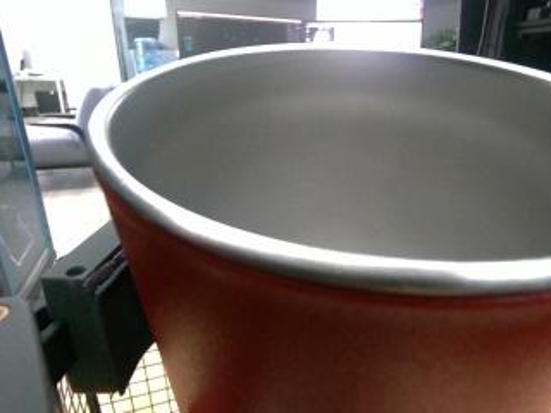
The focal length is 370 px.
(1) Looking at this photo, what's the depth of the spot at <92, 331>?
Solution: 69 mm
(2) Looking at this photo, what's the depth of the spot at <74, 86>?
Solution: 3500 mm
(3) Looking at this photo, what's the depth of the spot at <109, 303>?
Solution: 70 mm
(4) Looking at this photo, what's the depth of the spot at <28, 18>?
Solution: 3283 mm
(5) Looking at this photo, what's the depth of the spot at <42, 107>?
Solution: 3476 mm
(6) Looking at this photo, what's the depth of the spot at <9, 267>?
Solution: 1418 mm
